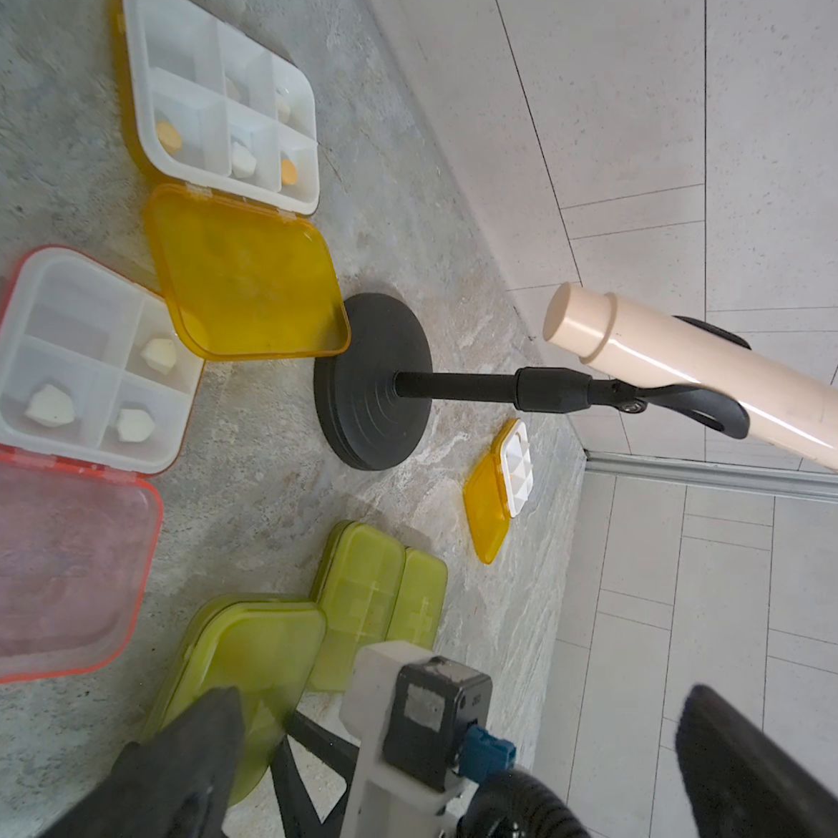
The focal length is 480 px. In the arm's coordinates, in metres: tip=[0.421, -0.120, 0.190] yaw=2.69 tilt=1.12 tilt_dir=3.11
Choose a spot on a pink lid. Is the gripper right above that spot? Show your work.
Pink lid: at (27, 574)
Going straight down, the gripper lands at: (47, 558)
Error right in the picture ≈ -0.006 m
Error up in the picture ≈ -0.004 m
Picture right, in the arm's axes = (cos(yaw), sin(yaw)) = (cos(2.69), sin(2.69)) = (-0.900, 0.436)
Picture up, in the arm's axes = (-sin(yaw), cos(yaw)) = (-0.436, -0.900)
Move = error right × picture right + error up × picture up = -0.006 × (-0.900, 0.436) + (-0.004) × (-0.436, -0.900) = (0.007, 0.001) m
Goal = tip + move = (0.421, -0.120) + (0.007, 0.001) = (0.428, -0.119) m
Length of the move = √(0.007² + 0.001²) = 0.007 m
Lined up (within 0.02 m)? 0.007 < 0.02, so yes
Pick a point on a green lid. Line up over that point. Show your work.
Green lid: at (251, 642)
Going straight down, the gripper lands at: (47, 558)
Error right in the picture ≈ 0.069 m
Error up in the picture ≈ -0.058 m
Picture right, in the arm's axes = (cos(yaw), sin(yaw)) = (cos(2.69), sin(2.69)) = (-0.900, 0.436)
Picture up, in the arm's axes = (-sin(yaw), cos(yaw)) = (-0.436, -0.900)
Move = error right × picture right + error up × picture up = 0.069 × (-0.900, 0.436) + (-0.058) × (-0.436, -0.900) = (-0.037, 0.082) m
Goal = tip + move = (0.421, -0.120) + (-0.037, 0.082) = (0.384, -0.038) m
Length of the move = √((-0.037)² + 0.082²) = 0.090 m
Lined up already (within 0.02 m)? 0.090 ≥ 0.02, so no
